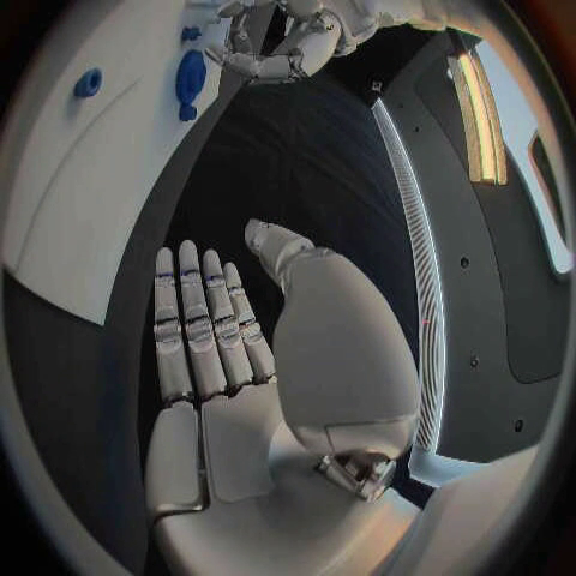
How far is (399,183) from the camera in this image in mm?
1668

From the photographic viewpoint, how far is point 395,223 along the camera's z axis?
4.346 feet
